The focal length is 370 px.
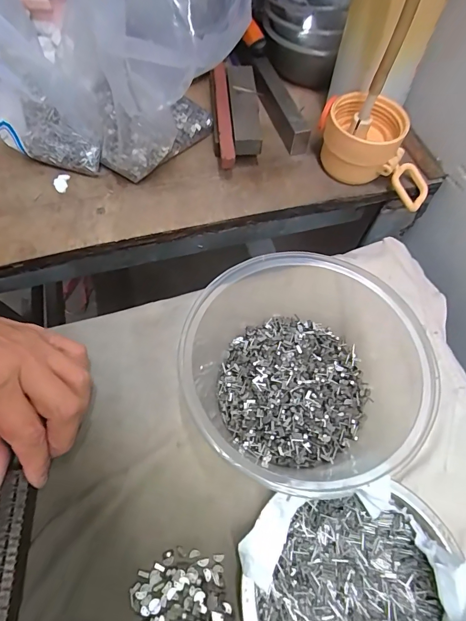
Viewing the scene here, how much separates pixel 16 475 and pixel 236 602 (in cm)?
14.9

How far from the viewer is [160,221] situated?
30.6 centimetres

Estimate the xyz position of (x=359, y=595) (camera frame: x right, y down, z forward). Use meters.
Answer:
(0.071, 0.160, 0.208)

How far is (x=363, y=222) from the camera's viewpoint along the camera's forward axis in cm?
39.9

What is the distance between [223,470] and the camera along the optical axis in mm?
242

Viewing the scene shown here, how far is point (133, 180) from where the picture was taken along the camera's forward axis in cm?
32.0

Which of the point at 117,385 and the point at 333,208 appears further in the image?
the point at 333,208

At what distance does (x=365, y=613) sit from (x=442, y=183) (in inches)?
13.29

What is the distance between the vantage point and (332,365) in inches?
10.17

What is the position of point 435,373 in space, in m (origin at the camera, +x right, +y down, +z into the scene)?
(0.110, 0.034, 0.203)

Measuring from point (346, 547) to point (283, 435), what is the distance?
71 mm

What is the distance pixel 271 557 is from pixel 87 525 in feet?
0.358

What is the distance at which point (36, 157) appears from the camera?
32.8 cm

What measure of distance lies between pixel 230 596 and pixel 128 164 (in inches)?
12.25

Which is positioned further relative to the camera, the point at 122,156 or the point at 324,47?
the point at 324,47

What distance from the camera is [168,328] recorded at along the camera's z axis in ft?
0.965

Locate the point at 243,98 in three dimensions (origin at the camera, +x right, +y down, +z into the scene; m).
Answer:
(0.010, -0.197, 0.344)

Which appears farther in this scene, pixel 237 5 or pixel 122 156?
pixel 122 156

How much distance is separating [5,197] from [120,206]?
0.326 feet

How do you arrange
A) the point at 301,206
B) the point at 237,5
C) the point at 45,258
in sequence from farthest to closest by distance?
the point at 301,206, the point at 45,258, the point at 237,5

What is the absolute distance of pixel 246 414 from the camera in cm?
25.6

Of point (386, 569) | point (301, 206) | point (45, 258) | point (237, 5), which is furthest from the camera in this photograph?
point (301, 206)

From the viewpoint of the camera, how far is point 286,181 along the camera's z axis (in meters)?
0.335
